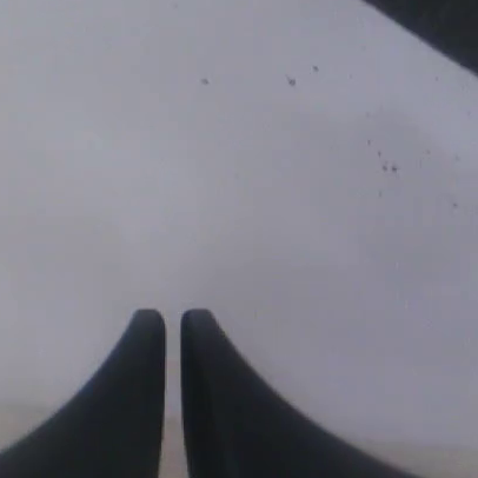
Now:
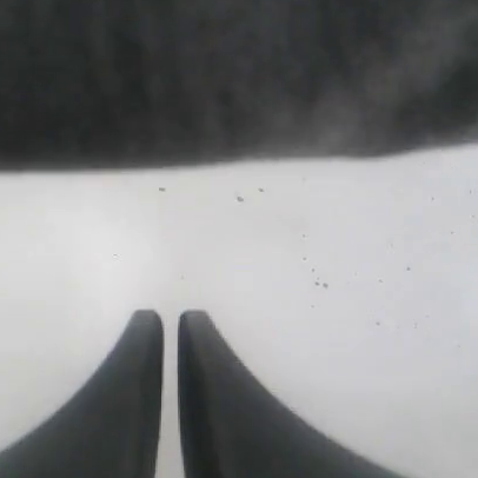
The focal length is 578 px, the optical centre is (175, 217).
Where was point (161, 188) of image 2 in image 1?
[205, 86]
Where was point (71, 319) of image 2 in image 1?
[123, 233]
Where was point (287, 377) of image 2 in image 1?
[355, 276]
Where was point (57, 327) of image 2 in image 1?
[110, 243]
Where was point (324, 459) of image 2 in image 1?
on the gripper
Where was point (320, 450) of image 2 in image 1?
on the gripper
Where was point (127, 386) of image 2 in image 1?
on the gripper
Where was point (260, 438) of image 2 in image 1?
on the gripper
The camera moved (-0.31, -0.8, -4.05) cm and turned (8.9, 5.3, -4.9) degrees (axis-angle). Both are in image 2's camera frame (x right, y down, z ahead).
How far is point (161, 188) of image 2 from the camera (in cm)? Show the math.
Same point in image 1: (205, 86)
Lens distortion: small
Corrected for the turn = (205, 86) rotated by (-8.9, -5.3, 4.9) degrees = (158, 179)
Parallax in y = 179 - 188 = -9 px, too small to triangulate
Depth by eye ~ 65.3 cm
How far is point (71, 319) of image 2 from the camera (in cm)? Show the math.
Same point in image 1: (123, 233)
Lens distortion: small
Corrected for the turn = (123, 233) rotated by (-8.9, -5.3, 4.9) degrees = (62, 318)
Parallax in x = 62 - 71 = -9 px, too small to triangulate
Depth by eye ~ 67.9 cm
